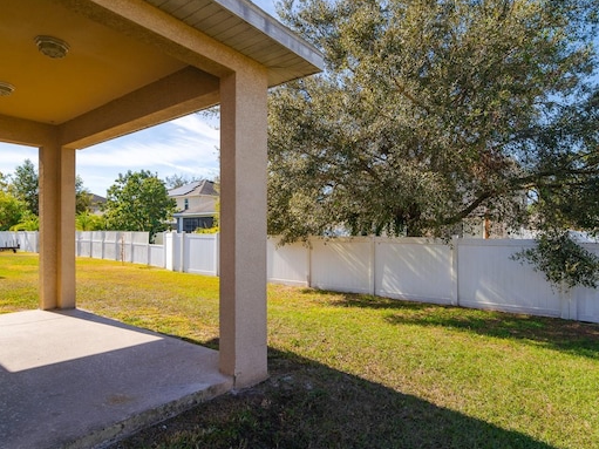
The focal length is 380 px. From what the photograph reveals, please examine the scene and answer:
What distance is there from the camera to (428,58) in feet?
22.8

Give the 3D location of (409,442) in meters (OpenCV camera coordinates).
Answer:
(0.81, 1.60, 2.80)

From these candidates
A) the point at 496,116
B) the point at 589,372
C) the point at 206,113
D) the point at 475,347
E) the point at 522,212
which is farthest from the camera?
the point at 206,113

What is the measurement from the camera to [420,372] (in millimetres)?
4261

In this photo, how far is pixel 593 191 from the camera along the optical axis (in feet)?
20.1

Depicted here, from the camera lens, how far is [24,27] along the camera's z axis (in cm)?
327

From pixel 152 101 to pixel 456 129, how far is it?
15.9ft

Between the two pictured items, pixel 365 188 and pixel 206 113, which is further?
pixel 206 113

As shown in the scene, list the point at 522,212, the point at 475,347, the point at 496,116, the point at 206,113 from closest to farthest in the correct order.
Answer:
the point at 475,347 < the point at 496,116 < the point at 522,212 < the point at 206,113

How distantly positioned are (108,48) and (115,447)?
3.33 meters

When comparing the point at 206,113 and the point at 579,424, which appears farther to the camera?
the point at 206,113

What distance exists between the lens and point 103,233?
19468mm

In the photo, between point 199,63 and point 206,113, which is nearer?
point 199,63

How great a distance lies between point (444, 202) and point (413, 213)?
6.93 ft

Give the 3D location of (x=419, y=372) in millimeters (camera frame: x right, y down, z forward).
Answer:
(1337, 1651, 4265)

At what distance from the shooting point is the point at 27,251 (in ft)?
80.6

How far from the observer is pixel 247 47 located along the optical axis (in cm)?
350

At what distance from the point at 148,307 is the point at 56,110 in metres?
3.84

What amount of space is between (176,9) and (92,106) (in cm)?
306

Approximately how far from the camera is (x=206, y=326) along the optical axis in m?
6.08

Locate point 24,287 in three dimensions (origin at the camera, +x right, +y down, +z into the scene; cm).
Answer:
(-715, 165, 997)

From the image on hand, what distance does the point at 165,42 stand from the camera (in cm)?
301

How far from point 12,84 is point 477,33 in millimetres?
6739
